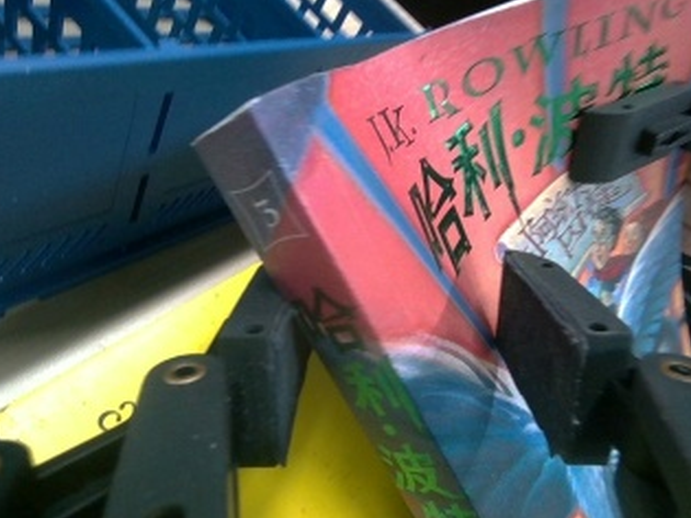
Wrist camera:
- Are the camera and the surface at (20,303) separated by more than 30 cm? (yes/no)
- No
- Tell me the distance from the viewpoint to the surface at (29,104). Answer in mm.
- Its depth is about 111 mm.
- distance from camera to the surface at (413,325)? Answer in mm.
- Its depth is about 101 mm.
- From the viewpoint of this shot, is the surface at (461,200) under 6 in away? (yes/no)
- Yes
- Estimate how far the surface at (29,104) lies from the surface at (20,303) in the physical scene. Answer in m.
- Somewhere around 0.086 m.
